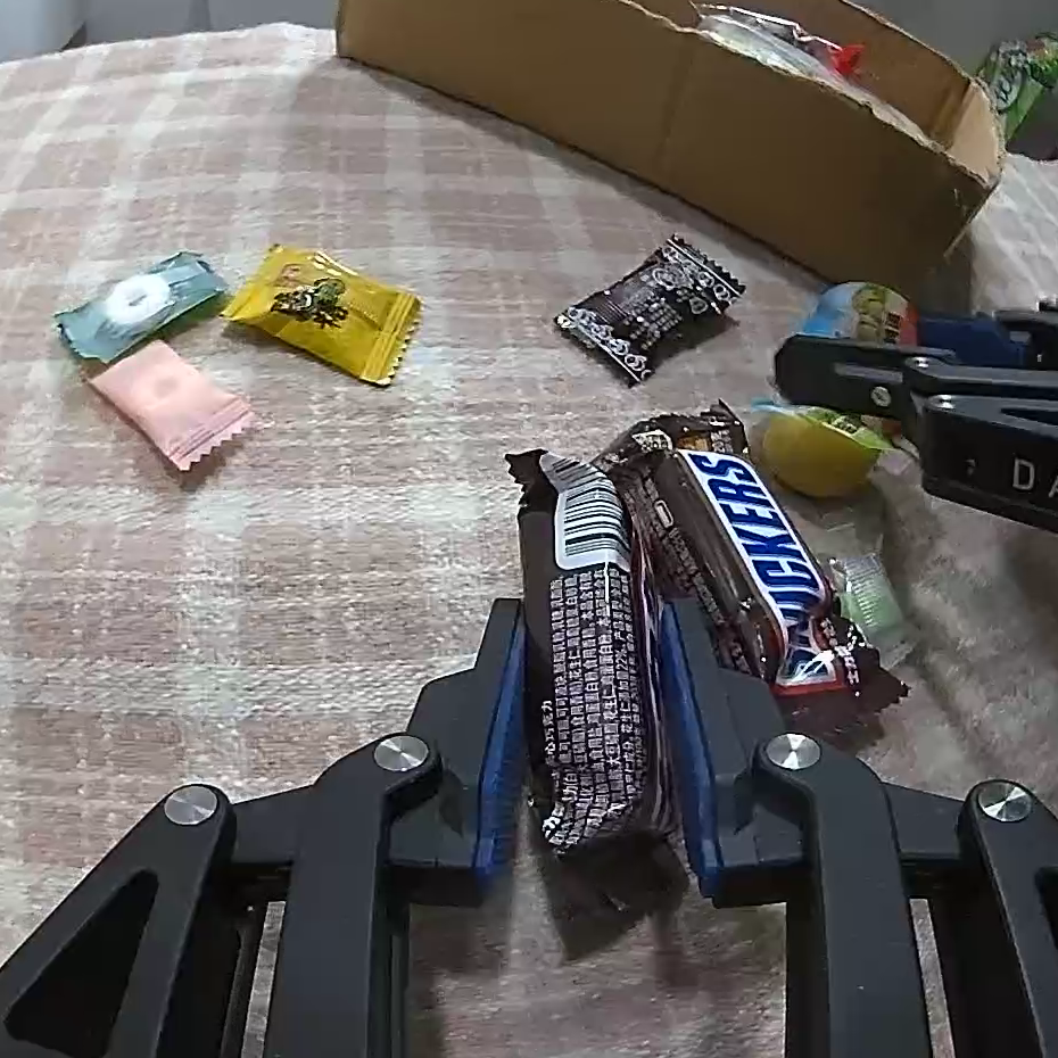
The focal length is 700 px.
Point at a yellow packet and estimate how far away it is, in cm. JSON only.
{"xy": [303, 297], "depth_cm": 15.5}
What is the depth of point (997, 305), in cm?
26.7
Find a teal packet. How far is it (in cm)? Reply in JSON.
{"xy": [145, 302], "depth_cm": 14.7}
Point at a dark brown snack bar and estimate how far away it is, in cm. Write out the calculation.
Position in the image: (676, 291)
Edge pixels: (625, 275), (682, 344)
Size in pixels = sqrt((682 - 625)^2 + (344 - 275)^2) = 89 px
Actual size ≈ 2.5 cm
Distance = focal length * actual size / size in pixels = 700 * 2.5 / 89 = 19.7 cm
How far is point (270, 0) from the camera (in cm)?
54.5
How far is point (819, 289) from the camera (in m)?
0.230
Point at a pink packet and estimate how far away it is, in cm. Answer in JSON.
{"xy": [164, 395], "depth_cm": 13.5}
